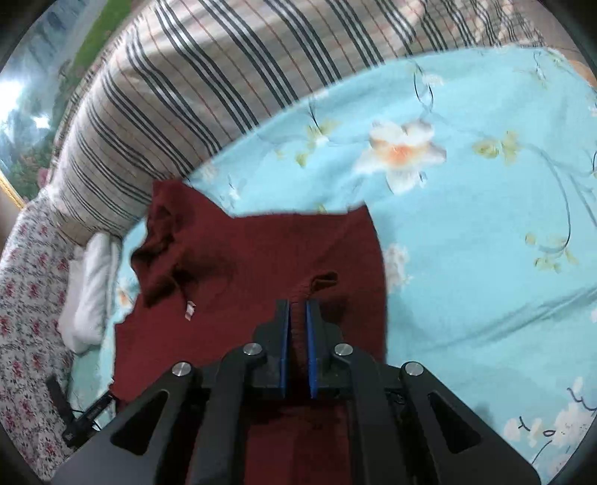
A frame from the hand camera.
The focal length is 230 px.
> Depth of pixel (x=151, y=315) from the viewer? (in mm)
Approximately 298 millimetres
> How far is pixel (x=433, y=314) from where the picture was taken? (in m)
Approximately 0.125 metres
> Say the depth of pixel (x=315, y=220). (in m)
Approximately 0.226 metres
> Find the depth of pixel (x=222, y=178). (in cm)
Approximately 35.7 centimetres
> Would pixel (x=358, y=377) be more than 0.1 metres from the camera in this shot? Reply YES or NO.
NO
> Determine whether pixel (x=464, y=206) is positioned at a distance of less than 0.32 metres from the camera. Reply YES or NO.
YES
